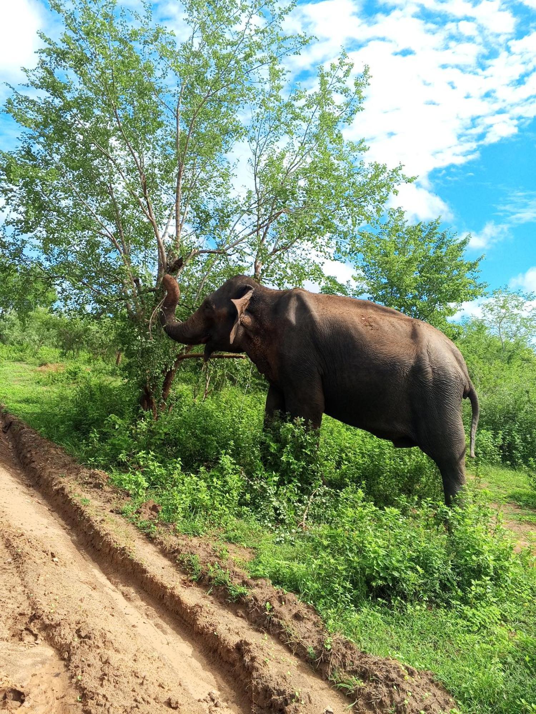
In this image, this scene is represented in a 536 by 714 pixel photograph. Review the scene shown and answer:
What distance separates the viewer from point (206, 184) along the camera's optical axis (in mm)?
10773

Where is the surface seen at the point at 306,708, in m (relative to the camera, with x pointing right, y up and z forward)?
(0.23, -2.07, 3.29)

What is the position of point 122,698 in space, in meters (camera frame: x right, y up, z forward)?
(-0.86, -2.02, 3.30)

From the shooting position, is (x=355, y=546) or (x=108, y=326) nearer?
(x=355, y=546)

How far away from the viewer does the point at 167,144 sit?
10.3m

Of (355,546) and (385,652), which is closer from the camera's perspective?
(385,652)

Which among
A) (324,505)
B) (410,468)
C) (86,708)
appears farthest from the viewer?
(410,468)

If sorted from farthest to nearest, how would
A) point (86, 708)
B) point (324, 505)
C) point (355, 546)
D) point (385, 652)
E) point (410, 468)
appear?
point (410, 468)
point (324, 505)
point (355, 546)
point (385, 652)
point (86, 708)

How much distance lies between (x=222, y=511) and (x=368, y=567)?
78.4 inches

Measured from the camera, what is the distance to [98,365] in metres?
19.4

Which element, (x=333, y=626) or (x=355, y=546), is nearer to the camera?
(x=333, y=626)

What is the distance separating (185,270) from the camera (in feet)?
34.4

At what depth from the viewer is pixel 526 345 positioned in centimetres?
3662

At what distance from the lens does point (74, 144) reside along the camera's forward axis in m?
9.72

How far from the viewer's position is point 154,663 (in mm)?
3729

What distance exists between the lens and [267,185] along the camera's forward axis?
10422mm

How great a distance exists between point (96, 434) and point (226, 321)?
264 centimetres

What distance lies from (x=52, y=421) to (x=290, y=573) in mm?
7335

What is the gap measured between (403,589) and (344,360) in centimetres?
373

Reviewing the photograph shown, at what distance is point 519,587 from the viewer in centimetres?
504

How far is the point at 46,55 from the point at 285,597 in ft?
31.9

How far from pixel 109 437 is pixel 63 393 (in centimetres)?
534

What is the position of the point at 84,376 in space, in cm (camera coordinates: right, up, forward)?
(-531, -57, 1617)
